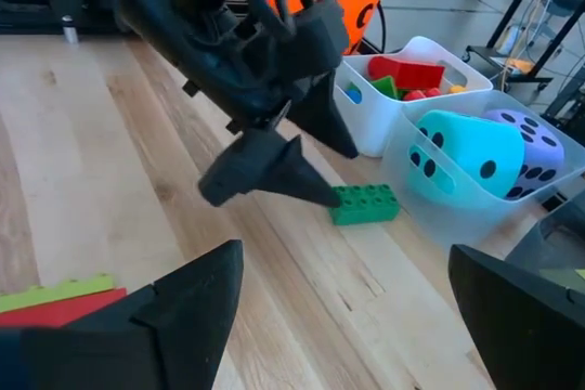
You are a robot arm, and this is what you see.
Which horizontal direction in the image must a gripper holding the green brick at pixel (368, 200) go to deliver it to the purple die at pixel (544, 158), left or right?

right

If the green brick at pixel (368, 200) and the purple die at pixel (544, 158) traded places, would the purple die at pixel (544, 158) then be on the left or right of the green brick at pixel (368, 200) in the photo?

left

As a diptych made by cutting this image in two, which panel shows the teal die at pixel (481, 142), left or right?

right

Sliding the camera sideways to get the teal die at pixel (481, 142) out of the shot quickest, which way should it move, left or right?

left

